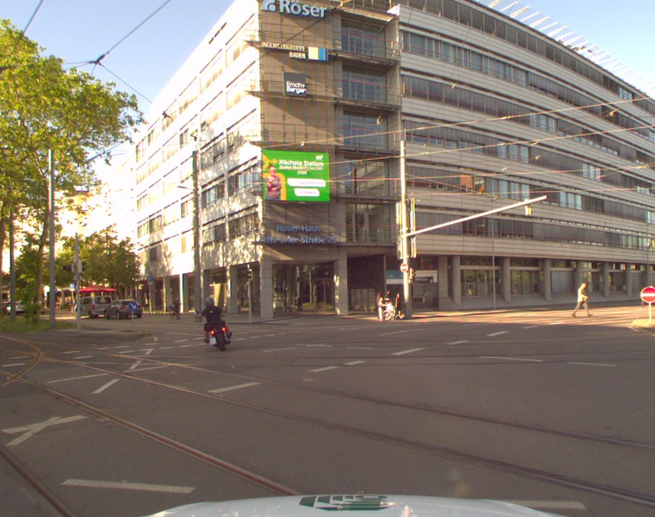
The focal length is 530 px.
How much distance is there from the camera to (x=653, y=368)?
9.25 m

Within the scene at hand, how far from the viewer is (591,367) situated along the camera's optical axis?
8.66 m

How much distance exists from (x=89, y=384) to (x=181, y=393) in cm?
224

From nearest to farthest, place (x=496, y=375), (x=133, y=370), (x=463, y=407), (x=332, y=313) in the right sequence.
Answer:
(x=463, y=407) → (x=496, y=375) → (x=133, y=370) → (x=332, y=313)

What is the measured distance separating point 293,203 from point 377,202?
5904mm

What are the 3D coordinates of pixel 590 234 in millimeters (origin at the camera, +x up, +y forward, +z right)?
(2311, 51842, 25698)

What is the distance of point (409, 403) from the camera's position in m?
6.80

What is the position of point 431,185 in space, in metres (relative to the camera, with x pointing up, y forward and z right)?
(5.71, 42.82, 8.36)

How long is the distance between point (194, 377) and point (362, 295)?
108ft

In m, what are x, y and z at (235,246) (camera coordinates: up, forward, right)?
(0.86, 40.05, -6.80)

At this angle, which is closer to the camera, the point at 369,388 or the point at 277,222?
the point at 369,388

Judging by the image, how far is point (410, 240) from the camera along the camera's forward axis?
35551 millimetres

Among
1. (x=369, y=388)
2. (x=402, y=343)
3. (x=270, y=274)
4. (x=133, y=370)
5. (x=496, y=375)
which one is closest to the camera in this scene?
(x=369, y=388)

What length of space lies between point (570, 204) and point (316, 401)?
46666mm

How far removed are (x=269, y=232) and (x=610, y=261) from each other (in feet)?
127

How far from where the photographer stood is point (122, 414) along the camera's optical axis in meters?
6.65

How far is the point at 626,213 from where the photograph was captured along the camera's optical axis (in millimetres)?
57414

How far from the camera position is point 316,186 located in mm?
35780

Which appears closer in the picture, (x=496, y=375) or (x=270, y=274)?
(x=496, y=375)

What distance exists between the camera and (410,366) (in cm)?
1016

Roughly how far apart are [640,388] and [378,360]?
5.28 m

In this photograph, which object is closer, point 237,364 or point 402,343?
point 237,364

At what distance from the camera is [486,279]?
44163 mm
